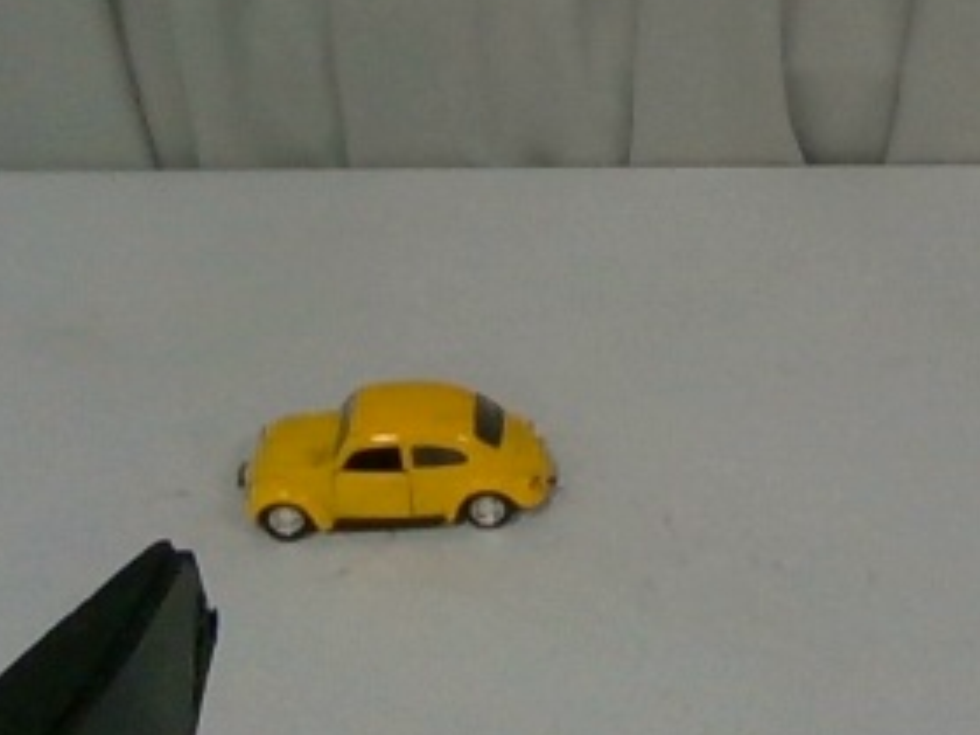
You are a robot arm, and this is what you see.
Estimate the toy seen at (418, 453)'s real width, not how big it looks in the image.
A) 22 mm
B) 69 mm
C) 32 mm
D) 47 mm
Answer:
D
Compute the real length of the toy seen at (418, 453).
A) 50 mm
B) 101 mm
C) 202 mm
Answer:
B
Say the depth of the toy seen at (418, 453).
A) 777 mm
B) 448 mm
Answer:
B
